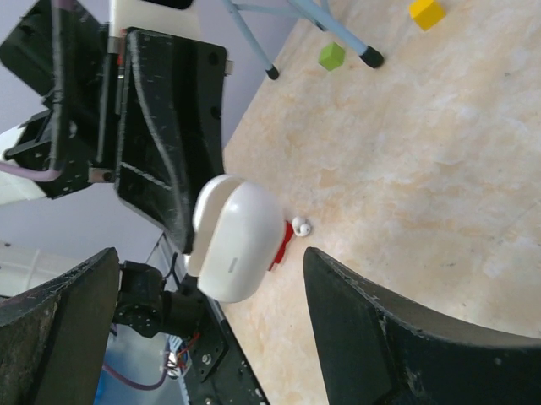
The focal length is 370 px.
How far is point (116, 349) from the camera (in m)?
0.818
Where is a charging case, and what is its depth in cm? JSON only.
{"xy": [240, 224], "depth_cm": 15.5}
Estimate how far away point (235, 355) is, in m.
0.476
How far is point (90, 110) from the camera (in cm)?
28.6
